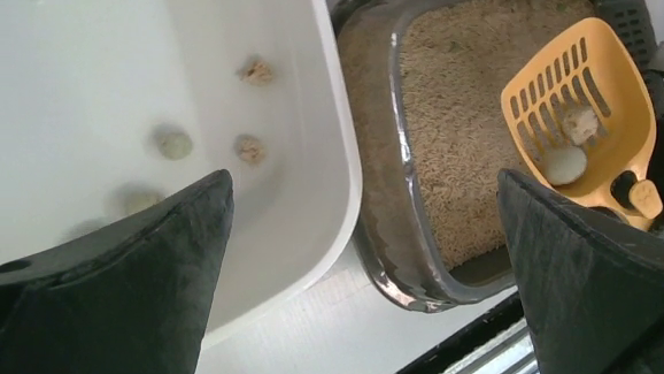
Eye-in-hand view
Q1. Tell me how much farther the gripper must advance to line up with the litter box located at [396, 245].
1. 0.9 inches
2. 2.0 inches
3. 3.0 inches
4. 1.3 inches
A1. 2

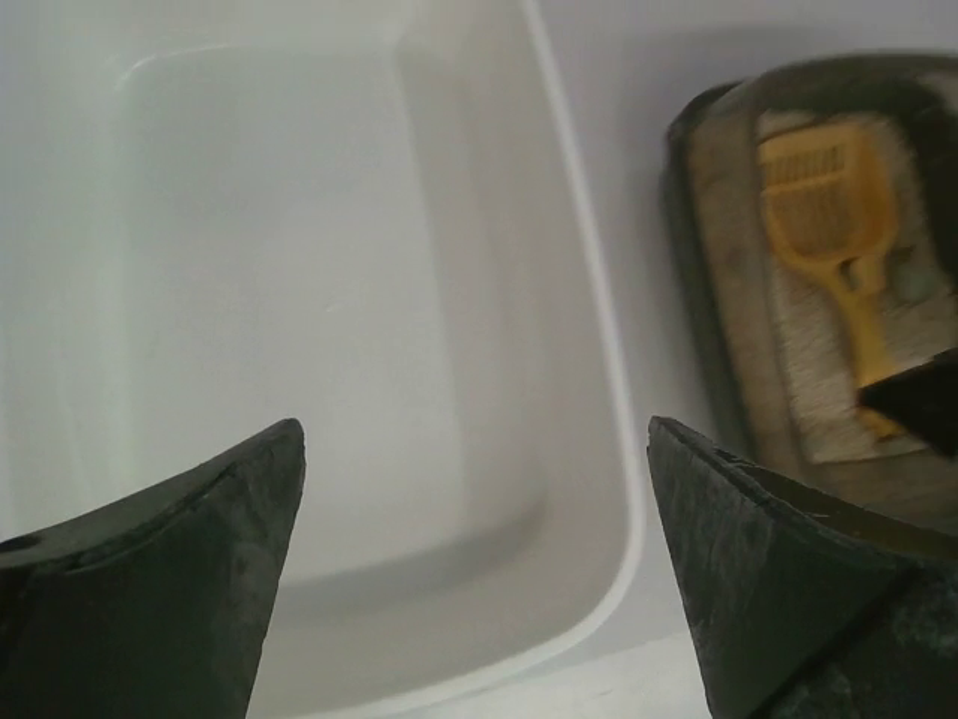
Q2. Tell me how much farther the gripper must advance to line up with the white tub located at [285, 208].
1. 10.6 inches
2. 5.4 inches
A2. 1

